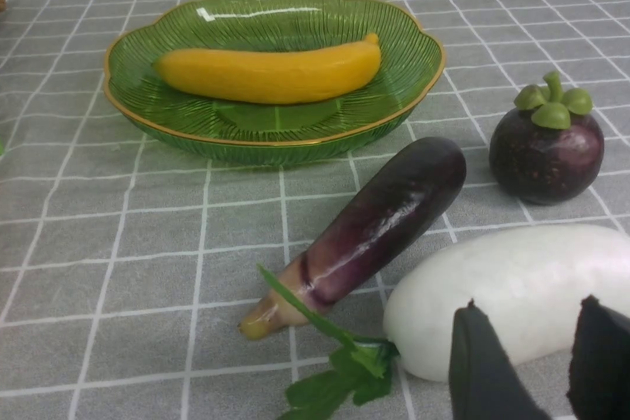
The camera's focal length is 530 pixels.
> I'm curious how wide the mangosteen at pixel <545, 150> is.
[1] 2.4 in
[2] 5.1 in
[1]
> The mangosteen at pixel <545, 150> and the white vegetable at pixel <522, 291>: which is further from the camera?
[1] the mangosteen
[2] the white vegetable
[1]
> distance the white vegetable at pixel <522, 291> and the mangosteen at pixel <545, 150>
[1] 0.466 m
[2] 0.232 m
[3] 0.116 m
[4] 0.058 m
[3]
